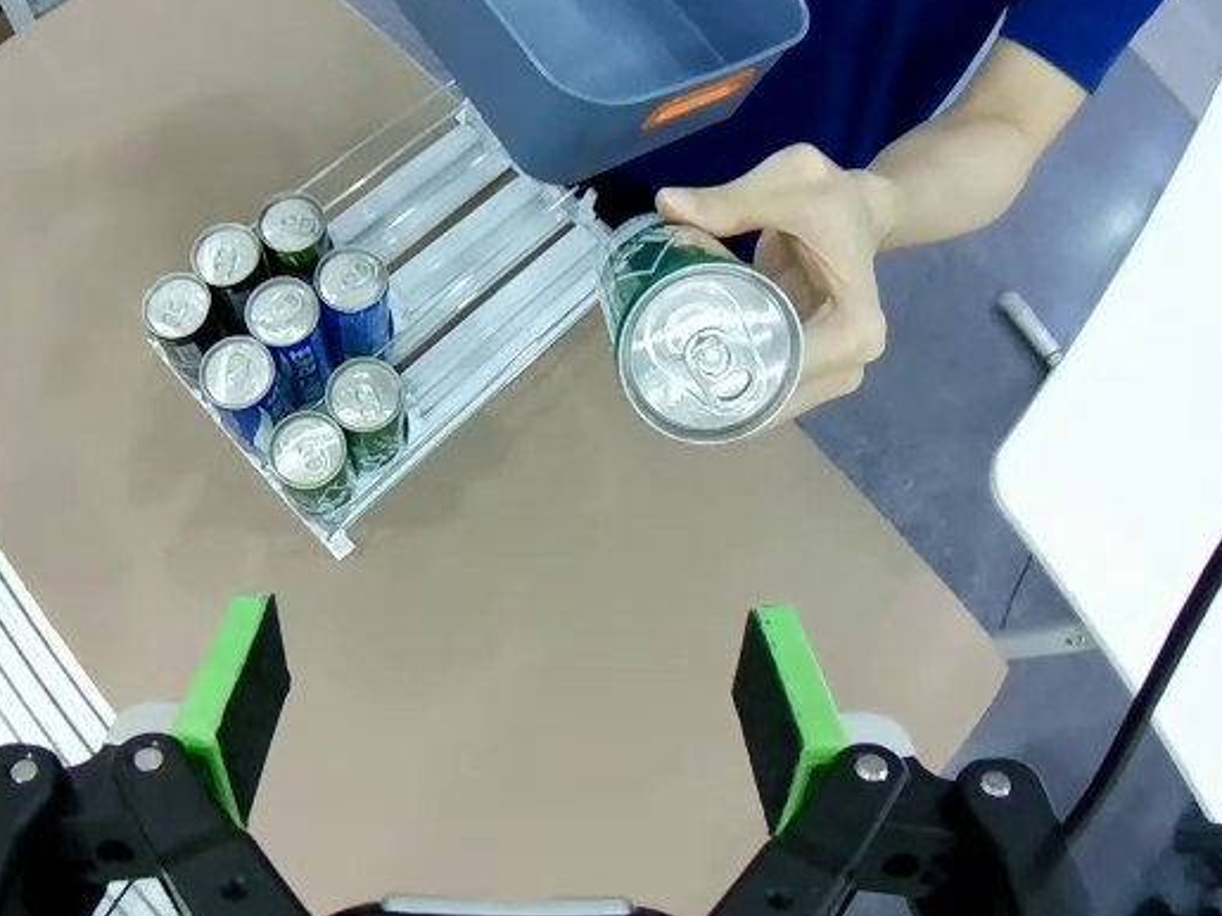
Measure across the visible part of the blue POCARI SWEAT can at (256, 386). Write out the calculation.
Physical span ≈ 4.8 cm
Edge pixels: (218, 413), (277, 372)
Span in pixels = sqrt((277 - 218)^2 + (413 - 372)^2) = 72 px
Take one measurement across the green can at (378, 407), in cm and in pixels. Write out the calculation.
Physical span ≈ 4.4 cm
Edge pixels: (340, 425), (401, 398)
Span in pixels = sqrt((401 - 340)^2 + (425 - 398)^2) = 67 px
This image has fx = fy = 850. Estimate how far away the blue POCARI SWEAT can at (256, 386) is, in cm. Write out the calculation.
Distance from the camera = focal length * physical span / span in pixels = 850 * 4.8 / 72 = 56.7 cm
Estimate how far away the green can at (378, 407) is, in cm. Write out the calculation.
Distance from the camera = focal length * physical span / span in pixels = 850 * 4.4 / 67 = 55.8 cm
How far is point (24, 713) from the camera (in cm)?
70.6
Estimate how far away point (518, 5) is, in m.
0.54
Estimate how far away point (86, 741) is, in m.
0.71
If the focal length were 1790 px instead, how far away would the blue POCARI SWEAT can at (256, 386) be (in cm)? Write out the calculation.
Distance from the camera = focal length * physical span / span in pixels = 1790 * 4.8 / 72 = 119.3 cm
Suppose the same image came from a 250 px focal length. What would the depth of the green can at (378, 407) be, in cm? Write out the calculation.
Distance from the camera = focal length * physical span / span in pixels = 250 * 4.4 / 67 = 16.4 cm
